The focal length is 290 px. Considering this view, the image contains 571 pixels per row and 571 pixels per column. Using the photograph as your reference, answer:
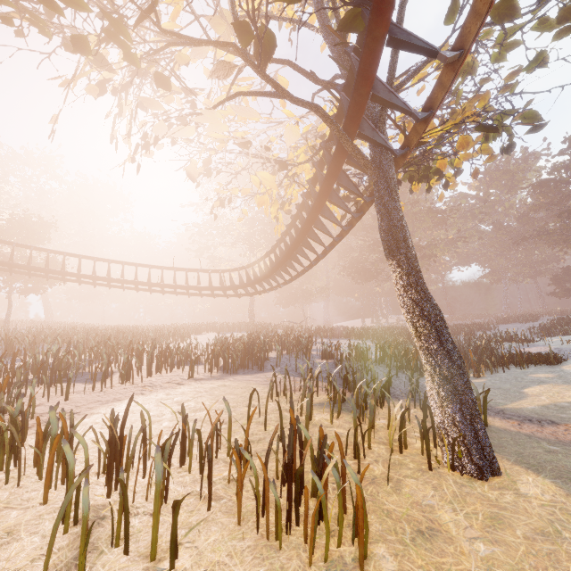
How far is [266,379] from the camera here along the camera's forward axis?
1059 centimetres

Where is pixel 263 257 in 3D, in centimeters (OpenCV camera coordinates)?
(-134, -172, 1750)

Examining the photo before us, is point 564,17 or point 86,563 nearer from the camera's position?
point 86,563

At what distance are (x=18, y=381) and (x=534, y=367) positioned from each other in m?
19.4

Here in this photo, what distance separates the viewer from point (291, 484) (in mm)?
3439

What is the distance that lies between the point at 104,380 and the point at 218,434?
5.87 meters

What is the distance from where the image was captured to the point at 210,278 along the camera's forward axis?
835 inches

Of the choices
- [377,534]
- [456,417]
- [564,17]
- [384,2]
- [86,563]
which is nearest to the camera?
[86,563]

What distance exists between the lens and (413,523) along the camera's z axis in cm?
363

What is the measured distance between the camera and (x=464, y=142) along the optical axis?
9.24 metres

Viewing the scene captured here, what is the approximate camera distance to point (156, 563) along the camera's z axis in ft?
9.71

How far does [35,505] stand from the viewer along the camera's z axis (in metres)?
3.76

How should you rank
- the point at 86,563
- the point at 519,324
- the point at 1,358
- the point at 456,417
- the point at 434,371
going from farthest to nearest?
the point at 519,324 > the point at 1,358 > the point at 434,371 > the point at 456,417 > the point at 86,563

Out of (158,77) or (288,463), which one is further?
(158,77)

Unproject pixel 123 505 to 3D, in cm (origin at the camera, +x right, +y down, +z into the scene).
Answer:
(-173, 235, 305)

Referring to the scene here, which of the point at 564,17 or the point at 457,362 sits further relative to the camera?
the point at 564,17

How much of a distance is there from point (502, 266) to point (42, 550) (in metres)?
80.4

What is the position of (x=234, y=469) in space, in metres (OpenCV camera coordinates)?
(-0.85, 3.07, 4.75)

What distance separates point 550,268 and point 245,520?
257ft

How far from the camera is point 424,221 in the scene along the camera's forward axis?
47.3m

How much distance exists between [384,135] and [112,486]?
26.9 ft

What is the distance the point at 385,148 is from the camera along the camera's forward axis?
248 inches

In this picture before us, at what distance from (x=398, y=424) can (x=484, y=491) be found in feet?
8.40
